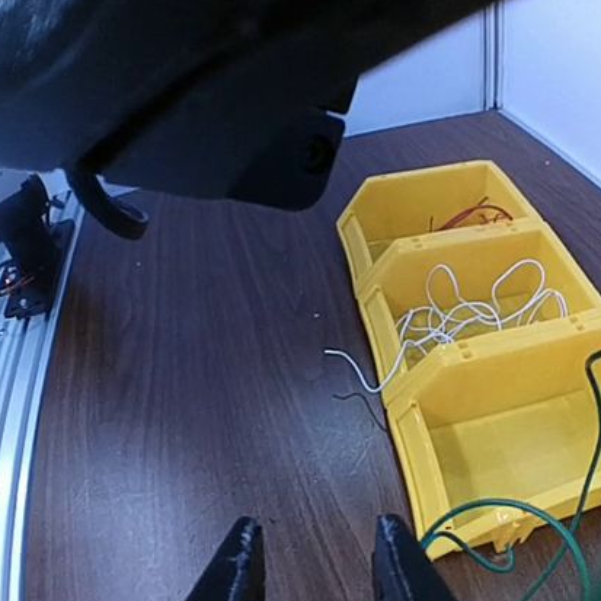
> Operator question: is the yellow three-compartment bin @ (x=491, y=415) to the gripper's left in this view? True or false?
false
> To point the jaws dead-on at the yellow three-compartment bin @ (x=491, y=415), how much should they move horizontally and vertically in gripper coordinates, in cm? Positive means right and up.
13.6, -15.9
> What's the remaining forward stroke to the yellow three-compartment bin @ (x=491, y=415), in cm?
21.9
